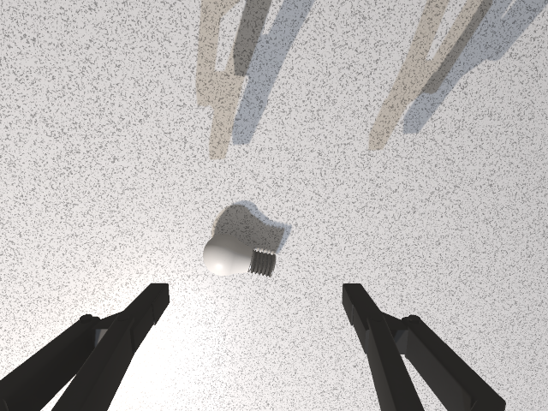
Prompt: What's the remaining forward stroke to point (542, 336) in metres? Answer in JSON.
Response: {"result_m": 0.092}

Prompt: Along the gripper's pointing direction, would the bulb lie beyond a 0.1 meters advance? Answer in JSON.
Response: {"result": false}

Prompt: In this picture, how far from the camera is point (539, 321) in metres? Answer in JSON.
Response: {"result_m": 0.272}

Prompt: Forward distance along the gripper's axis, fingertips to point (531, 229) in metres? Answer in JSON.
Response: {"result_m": 0.084}

